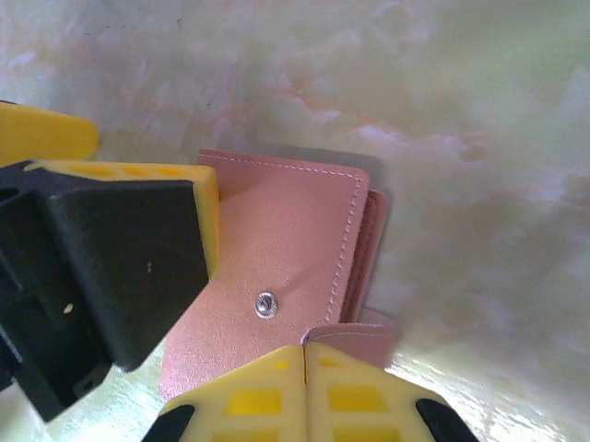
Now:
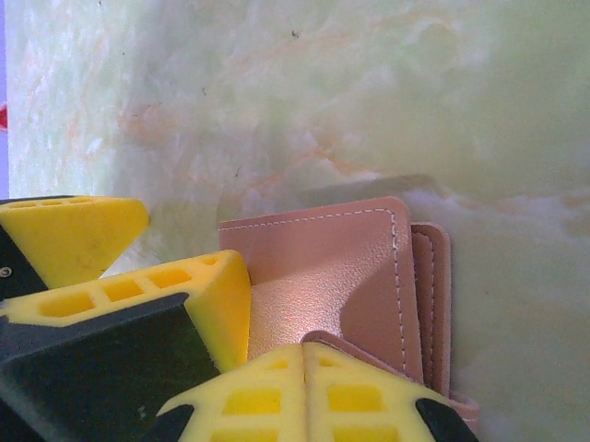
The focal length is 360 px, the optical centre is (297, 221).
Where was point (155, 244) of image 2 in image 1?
hidden
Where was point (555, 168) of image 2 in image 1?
[460, 118]
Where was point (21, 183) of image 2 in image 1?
out of view
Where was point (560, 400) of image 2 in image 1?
[444, 266]
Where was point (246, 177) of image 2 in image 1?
[218, 106]
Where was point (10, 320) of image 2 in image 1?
[52, 171]
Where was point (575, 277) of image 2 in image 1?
[462, 188]
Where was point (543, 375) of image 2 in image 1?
[437, 252]
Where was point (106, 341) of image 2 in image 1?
[140, 197]
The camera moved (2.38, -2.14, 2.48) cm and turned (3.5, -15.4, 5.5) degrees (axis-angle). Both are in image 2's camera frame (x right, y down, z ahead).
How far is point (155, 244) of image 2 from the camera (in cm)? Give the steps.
Match in image 1: hidden, so can't triangulate
Estimated depth ≈ 18.7 cm
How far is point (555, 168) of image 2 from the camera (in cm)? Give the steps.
Match in image 1: (460, 118)
Lens distortion: small
Without the rotation = (460, 118) rotated by (-3.5, 15.4, -5.5) degrees = (579, 103)
Shift in y = 103 - 168 = -65 px
Pixels from centre = 103 - 221 = -118 px
Depth = (focal length · move down - pixels from centre · move ahead) / shift = (360 · (-2.14) - (-118) · 2.48) / (-65) = (-770.4 - (-292.64)) / (-65) = -477.76 / (-65) = 7.4 cm
